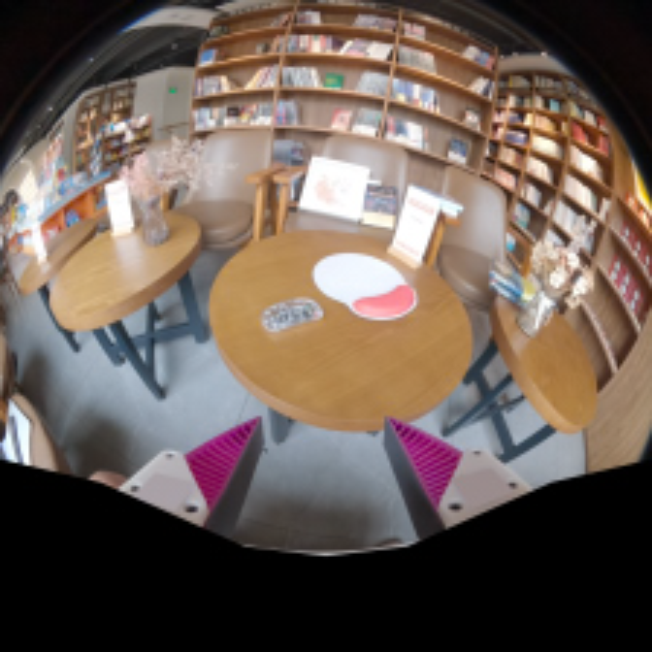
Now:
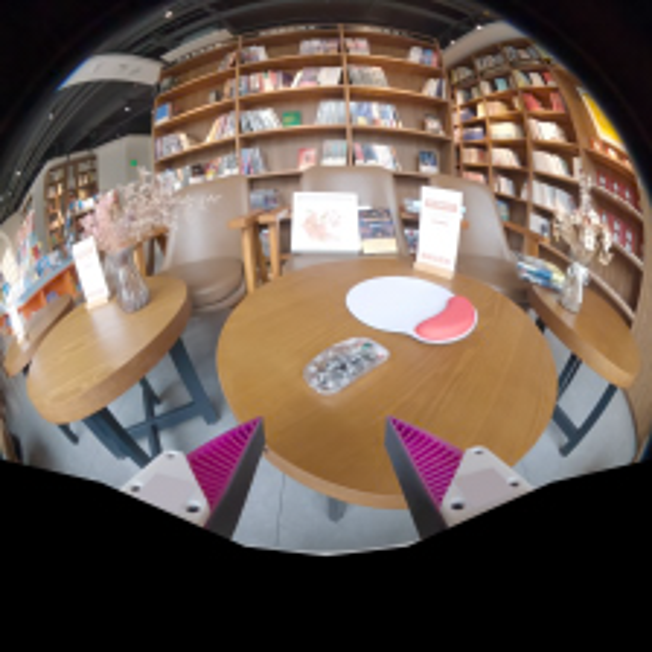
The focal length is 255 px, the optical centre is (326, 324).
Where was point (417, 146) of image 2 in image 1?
[452, 134]
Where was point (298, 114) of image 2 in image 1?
[340, 78]
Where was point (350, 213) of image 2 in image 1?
[360, 185]
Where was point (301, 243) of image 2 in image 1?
[309, 202]
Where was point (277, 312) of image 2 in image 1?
[261, 267]
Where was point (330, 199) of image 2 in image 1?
[344, 168]
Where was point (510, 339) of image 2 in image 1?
[434, 333]
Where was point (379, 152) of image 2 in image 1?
[411, 130]
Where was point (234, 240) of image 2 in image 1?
[250, 189]
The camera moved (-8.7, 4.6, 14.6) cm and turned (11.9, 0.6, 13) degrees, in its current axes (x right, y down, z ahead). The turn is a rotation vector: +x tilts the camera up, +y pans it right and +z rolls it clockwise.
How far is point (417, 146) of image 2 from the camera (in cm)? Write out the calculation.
Same point in image 1: (452, 134)
Lens distortion: too large to triangulate
Estimated depth ~ 179.6 cm
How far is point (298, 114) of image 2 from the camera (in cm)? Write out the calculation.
Same point in image 1: (340, 78)
Lens distortion: too large to triangulate
Estimated depth ~ 159.2 cm
